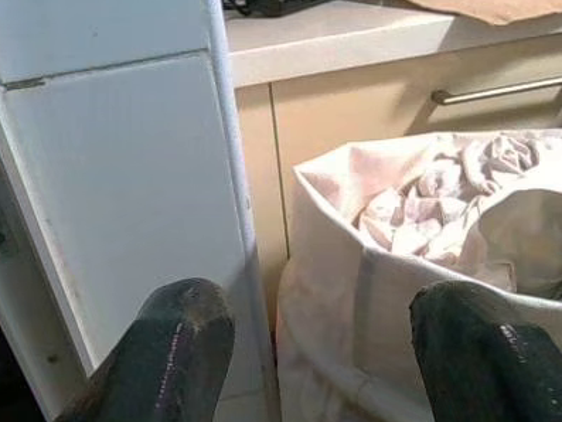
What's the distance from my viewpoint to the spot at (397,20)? Around 628 millimetres.
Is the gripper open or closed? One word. Open
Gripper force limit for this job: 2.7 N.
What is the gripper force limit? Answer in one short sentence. The gripper force limit is 2.7 N.
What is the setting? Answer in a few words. Beside a tiled wall and cabinets
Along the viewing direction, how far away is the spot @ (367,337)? Around 344 millimetres.
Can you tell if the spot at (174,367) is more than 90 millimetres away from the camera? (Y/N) N.
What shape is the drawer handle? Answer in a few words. A long, thin bar
